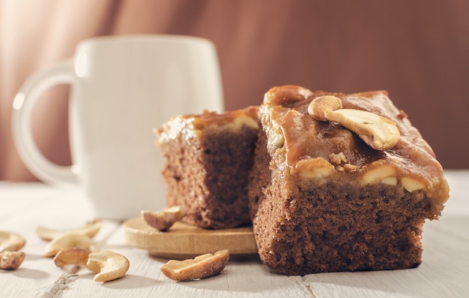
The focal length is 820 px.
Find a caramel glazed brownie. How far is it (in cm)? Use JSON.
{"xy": [340, 183], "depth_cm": 29.2}
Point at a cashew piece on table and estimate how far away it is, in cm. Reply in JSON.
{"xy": [196, 266], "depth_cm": 29.6}
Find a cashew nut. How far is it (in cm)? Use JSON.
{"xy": [367, 127], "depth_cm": 29.4}
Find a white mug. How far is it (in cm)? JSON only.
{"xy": [120, 114], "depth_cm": 42.4}
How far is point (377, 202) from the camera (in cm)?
29.6
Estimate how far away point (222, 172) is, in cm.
35.2
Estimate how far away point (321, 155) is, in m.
0.291
